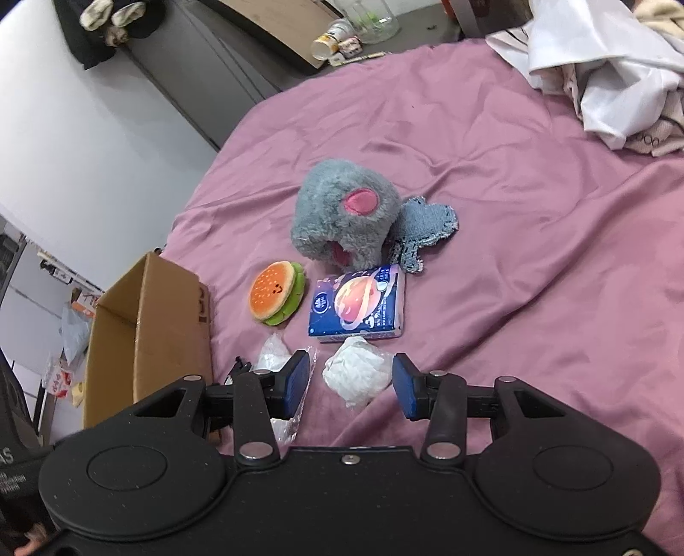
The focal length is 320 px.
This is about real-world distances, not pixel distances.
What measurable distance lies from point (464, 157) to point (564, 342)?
185 mm

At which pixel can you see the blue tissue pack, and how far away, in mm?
(359,303), 221 mm

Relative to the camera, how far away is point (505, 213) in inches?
8.24

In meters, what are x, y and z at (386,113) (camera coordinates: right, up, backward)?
(0.045, 0.210, -0.359)

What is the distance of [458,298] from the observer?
0.644 ft

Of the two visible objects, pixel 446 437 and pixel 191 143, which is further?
pixel 191 143

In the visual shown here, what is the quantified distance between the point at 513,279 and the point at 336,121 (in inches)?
13.57

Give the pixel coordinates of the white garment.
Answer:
(607, 77)

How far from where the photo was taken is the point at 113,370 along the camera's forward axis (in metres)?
0.310

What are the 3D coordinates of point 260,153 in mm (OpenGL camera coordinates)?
(-143, 203, -462)

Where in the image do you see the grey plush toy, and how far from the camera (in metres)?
[342, 213], 0.198 metres

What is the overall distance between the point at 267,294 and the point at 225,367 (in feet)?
0.308

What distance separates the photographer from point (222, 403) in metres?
0.085

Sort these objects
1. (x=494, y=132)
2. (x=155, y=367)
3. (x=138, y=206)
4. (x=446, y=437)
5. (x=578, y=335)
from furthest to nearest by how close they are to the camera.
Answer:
(x=138, y=206) → (x=494, y=132) → (x=155, y=367) → (x=578, y=335) → (x=446, y=437)

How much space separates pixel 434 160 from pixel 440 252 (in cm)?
11.4

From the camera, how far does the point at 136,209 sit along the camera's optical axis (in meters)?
1.182

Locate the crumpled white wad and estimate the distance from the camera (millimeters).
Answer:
[356,374], 191 millimeters

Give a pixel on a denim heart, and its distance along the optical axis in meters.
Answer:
[423, 227], 0.228 meters

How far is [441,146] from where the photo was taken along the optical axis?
0.951 ft

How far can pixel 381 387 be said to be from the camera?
187 millimetres

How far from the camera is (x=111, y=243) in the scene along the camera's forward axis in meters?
1.102

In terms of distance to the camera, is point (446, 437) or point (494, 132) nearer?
point (446, 437)
